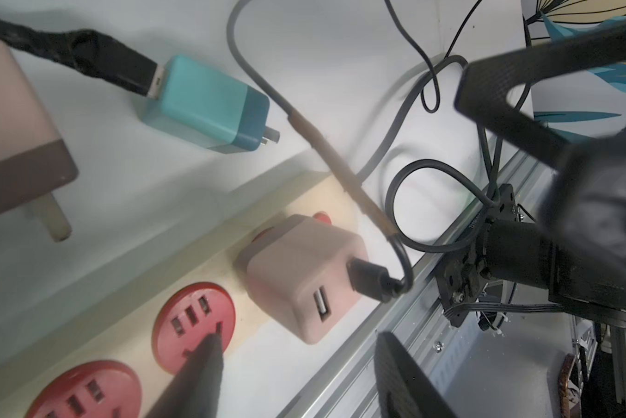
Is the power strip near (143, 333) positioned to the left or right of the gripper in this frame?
Left, no doubt.
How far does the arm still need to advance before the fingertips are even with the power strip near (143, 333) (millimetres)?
23 mm more.
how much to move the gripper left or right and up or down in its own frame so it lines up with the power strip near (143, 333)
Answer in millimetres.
Move the gripper 63 mm to the left and 26 mm down.
